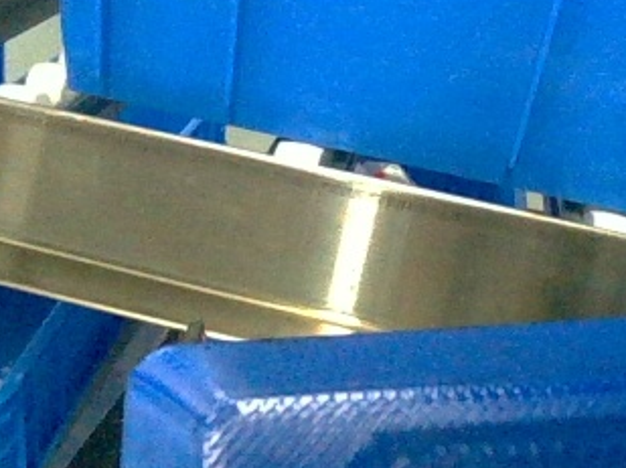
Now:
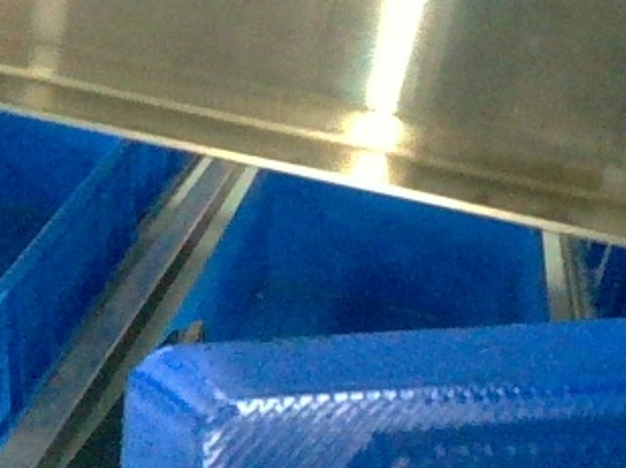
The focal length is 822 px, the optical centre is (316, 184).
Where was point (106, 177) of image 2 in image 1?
hidden
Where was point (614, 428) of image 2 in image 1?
on the gripper
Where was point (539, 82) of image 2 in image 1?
[479, 295]
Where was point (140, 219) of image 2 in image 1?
hidden
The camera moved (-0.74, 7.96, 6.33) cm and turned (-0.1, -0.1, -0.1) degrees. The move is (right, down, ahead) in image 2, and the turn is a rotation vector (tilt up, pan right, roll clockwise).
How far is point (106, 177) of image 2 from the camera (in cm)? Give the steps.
Same point in image 1: hidden, so can't triangulate
Estimated depth ≈ 90.9 cm
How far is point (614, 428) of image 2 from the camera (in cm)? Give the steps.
Same point in image 1: it moves with the camera, so can't triangulate
Estimated depth ≈ 6.3 cm
